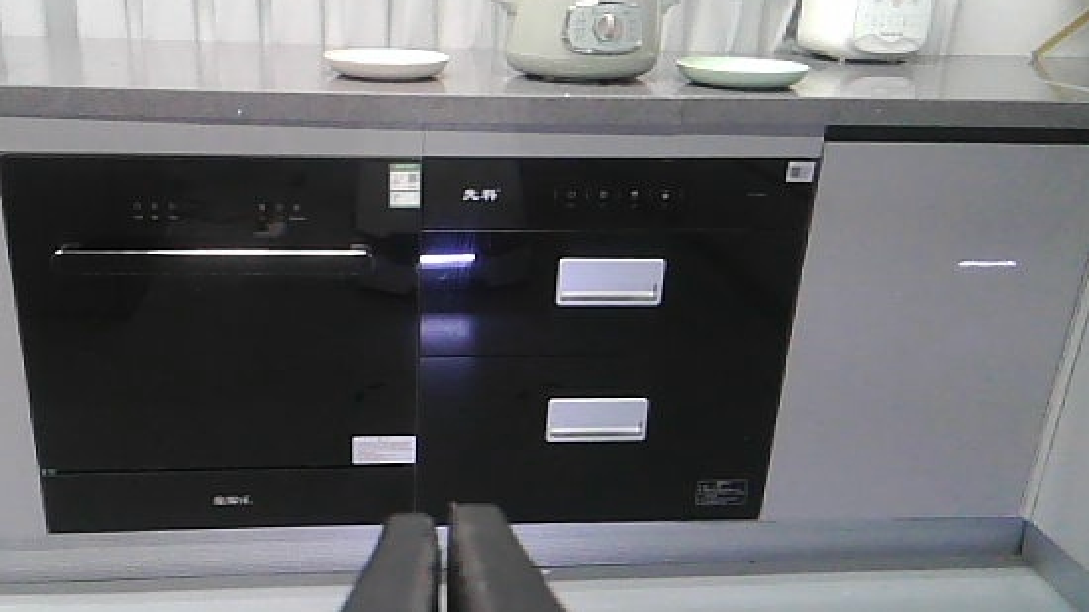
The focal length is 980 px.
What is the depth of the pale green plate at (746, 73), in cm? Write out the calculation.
Physical size ≈ 17.6 cm
Endpoints: (682, 73), (806, 73)
Apparent size = 806 - 682 = 124 px
Distance = focal length * physical size / apparent size = 980 * 17.6 / 124 = 139.1 cm
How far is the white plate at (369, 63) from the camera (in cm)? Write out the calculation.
Physical size ≈ 17.9 cm
Endpoints: (327, 63), (448, 63)
Apparent size = 448 - 327 = 121 px
Distance = focal length * physical size / apparent size = 980 * 17.9 / 121 = 145.0 cm
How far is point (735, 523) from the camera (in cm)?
168.5
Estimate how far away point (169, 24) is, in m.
1.904
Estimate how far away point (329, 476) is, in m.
1.577
